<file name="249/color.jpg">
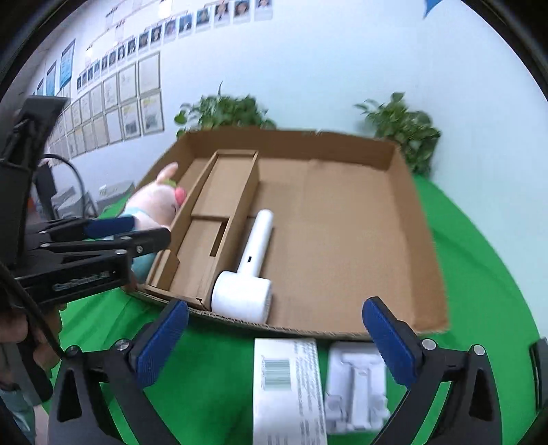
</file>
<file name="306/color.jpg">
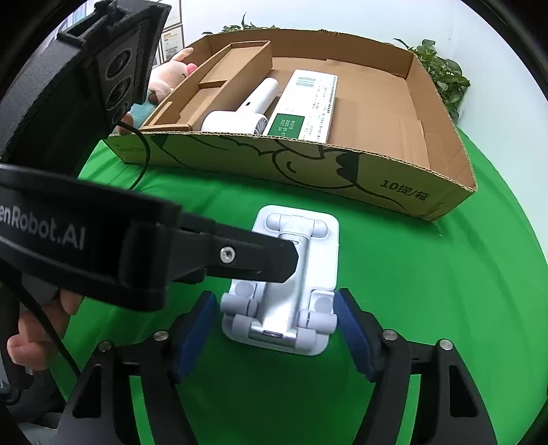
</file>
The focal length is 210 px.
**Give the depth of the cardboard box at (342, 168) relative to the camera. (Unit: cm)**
Around 15.6 cm.

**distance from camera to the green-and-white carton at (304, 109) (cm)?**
Somewhere near 21.6 cm.

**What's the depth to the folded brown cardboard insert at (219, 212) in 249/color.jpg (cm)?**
Roughly 28.0 cm from the viewpoint.

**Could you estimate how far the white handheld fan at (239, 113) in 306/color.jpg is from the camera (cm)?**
Its depth is about 19.6 cm.

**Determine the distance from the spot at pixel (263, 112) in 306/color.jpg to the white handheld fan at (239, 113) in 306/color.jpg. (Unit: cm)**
~5.1 cm

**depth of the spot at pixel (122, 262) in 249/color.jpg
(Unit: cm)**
Depth: 13.5 cm.

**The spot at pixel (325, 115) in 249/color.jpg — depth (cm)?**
It's about 102.0 cm away.

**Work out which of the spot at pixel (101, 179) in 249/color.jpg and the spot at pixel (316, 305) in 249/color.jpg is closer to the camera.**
The nearer one is the spot at pixel (316, 305) in 249/color.jpg.

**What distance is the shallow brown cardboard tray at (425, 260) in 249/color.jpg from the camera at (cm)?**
I'd say 22.6 cm.

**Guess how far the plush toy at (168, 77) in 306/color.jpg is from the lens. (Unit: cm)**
It's roughly 21.4 cm from the lens.

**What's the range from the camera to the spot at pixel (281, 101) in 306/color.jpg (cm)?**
Maybe 22.7 cm.

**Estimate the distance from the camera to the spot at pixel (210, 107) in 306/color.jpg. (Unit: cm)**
Around 19.6 cm.

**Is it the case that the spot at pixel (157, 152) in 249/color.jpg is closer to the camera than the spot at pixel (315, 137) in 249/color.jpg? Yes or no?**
No

